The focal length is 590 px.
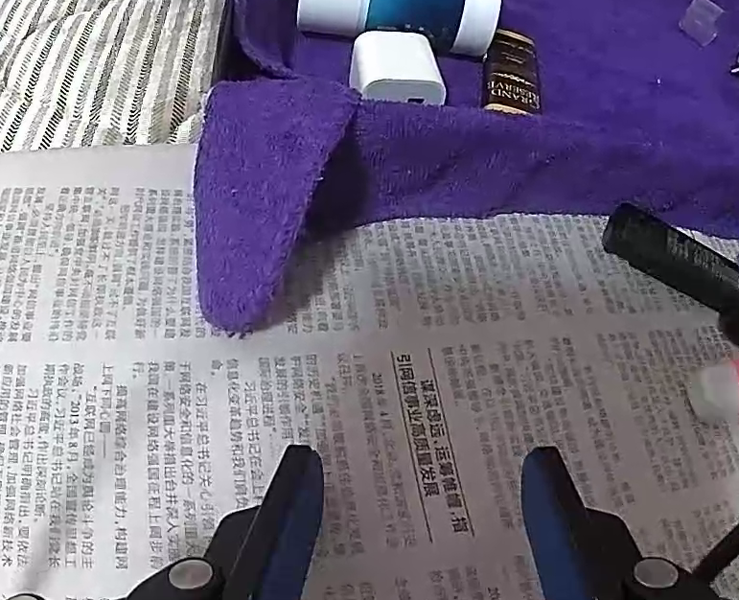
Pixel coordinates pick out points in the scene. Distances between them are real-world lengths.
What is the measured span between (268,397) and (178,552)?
4.4 centimetres

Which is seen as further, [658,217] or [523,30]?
[523,30]

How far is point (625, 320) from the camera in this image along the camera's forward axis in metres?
0.169

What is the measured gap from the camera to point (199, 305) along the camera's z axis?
0.151m

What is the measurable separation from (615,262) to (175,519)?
15.3 centimetres

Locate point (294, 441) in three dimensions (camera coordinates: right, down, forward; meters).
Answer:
(-0.018, 0.033, 0.135)

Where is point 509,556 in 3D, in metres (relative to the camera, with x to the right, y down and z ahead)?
(0.032, 0.060, 0.125)

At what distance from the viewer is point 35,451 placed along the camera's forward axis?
121mm

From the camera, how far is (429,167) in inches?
6.32

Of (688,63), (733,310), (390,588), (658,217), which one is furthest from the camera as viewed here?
(688,63)

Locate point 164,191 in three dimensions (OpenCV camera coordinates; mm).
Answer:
(-62, -33, 169)

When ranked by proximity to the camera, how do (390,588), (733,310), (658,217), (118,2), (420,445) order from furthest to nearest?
1. (118,2)
2. (658,217)
3. (733,310)
4. (420,445)
5. (390,588)

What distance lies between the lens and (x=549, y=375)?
0.155 meters

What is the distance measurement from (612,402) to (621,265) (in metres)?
0.052

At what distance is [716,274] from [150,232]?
0.178 meters

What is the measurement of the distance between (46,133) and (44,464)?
120 mm

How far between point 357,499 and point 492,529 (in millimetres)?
32

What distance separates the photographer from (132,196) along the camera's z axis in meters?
0.166

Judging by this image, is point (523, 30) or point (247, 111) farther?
point (523, 30)

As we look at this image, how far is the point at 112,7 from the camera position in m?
0.226

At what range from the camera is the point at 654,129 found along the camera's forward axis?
22.1 centimetres

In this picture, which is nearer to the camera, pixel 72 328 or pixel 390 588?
pixel 390 588

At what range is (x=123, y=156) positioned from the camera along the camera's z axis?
0.174 m
